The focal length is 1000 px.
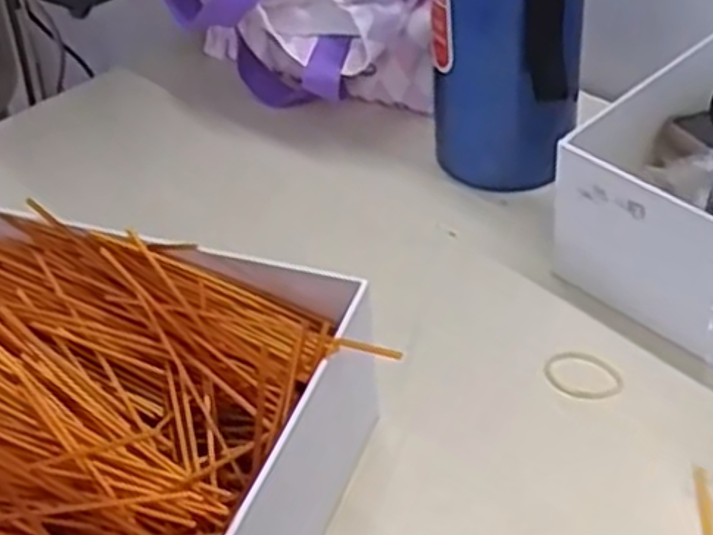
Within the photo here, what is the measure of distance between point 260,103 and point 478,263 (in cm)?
20.0

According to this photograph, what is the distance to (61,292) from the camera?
40.1cm

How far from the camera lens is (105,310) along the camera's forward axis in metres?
0.396

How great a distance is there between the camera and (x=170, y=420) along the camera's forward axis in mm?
384

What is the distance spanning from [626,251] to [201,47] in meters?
0.363

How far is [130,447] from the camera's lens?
35.9 cm

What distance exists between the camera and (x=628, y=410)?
0.427 metres

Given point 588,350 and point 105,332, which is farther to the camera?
point 588,350

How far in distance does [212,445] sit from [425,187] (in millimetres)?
229

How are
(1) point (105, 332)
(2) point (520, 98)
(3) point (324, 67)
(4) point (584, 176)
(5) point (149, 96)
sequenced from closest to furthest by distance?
(1) point (105, 332), (4) point (584, 176), (2) point (520, 98), (3) point (324, 67), (5) point (149, 96)

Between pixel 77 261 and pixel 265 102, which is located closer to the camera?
pixel 77 261

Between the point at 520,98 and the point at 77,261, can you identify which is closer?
the point at 77,261

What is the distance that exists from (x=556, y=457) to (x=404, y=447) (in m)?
0.063

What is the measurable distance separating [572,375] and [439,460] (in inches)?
2.87

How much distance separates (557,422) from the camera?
1.409ft

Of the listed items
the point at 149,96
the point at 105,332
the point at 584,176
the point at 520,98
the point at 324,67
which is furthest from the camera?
the point at 149,96

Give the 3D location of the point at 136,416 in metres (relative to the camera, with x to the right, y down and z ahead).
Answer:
(-0.080, 0.054, 0.378)

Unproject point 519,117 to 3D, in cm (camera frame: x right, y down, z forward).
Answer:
(8.5, -7.8, 51.3)

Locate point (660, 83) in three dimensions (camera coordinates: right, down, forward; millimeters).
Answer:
(162, -98, 520)

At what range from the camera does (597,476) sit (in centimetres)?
40.6

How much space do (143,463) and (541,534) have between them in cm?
15.3

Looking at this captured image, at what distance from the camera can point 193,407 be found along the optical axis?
0.383 m

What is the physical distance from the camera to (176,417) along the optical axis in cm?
38.3
